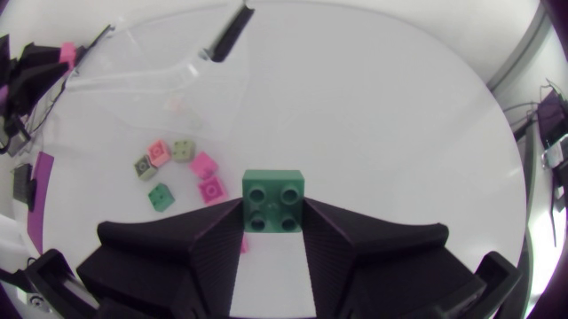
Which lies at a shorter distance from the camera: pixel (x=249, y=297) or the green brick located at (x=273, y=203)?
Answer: The green brick located at (x=273, y=203).
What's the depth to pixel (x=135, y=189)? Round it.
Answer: 28 cm.
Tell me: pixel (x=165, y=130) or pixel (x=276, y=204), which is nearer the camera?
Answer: Pixel (x=276, y=204).
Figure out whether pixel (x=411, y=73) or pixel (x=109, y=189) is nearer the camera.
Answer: Pixel (x=109, y=189).
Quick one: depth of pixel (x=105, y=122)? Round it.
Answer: 35 cm.
